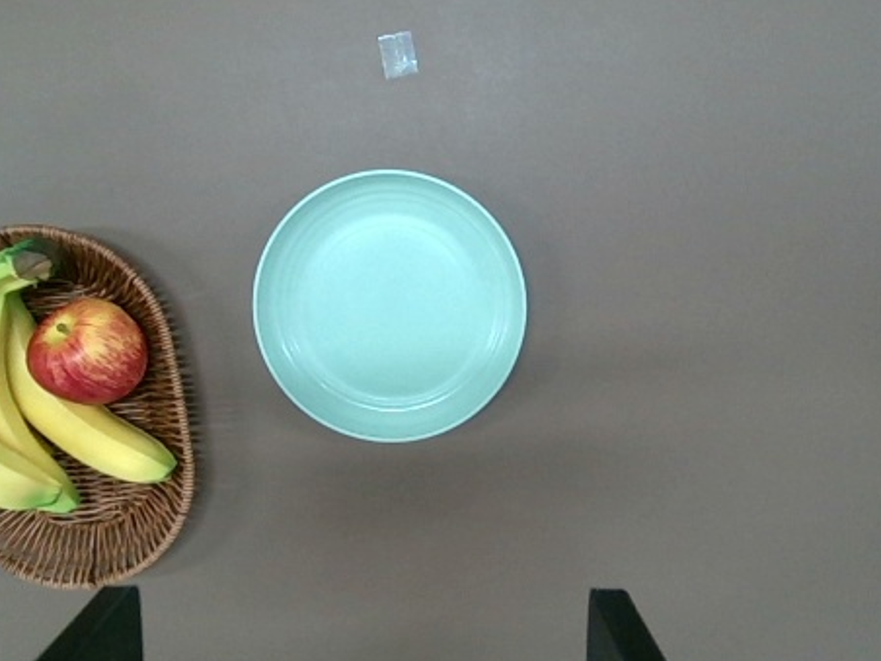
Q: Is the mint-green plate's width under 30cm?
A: yes
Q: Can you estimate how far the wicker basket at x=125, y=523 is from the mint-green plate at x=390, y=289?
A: 28.2cm
